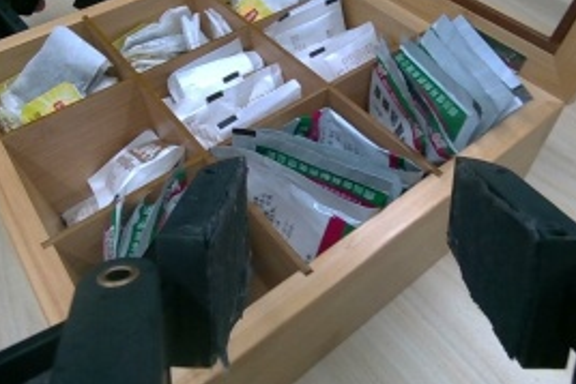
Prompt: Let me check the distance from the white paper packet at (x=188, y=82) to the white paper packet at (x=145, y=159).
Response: Straight line: 5.2 cm.

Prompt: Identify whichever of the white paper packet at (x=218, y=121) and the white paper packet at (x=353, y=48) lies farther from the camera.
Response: I'd go with the white paper packet at (x=353, y=48).

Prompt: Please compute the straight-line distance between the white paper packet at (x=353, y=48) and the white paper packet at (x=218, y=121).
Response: ~9.5 cm

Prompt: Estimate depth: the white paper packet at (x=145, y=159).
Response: It's 22.2 cm away.

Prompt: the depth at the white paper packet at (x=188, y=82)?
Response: Looks like 25.0 cm.

